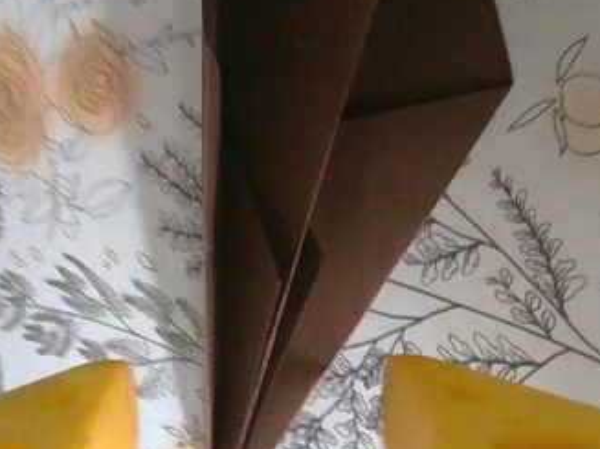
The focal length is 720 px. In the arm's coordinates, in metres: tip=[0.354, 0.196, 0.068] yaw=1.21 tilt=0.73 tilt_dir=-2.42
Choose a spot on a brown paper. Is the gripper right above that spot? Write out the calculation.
Brown paper: at (349, 147)
Where the gripper would land: (436, 275)
Gap right in the picture: about -0.013 m
Gap up in the picture: about 0.025 m
Picture right, in the arm's axes = (cos(yaw), sin(yaw)) = (cos(1.21), sin(1.21)) = (0.353, 0.936)
Picture up, in the arm's axes = (-sin(yaw), cos(yaw)) = (-0.936, 0.353)
Move = gap right * picture right + gap up * picture up = -0.013 * (0.353, 0.936) + 0.025 * (-0.936, 0.353) = (-0.028, -0.003) m
New position = tip + move = (0.354, 0.196) + (-0.028, -0.003) = (0.326, 0.193) m
Length of the move = sqrt((-0.028)^2 + (-0.003)^2) = 0.028 m
Lined up (within 0.02 m)? 0.028 >= 0.02, so no
